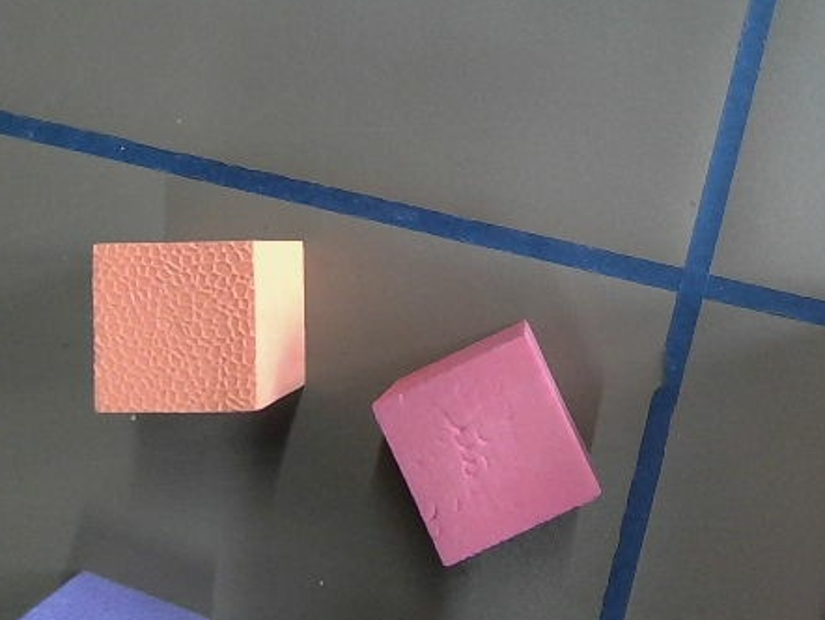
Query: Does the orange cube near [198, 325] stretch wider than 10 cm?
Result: no
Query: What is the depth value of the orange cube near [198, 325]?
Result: 0.304 m
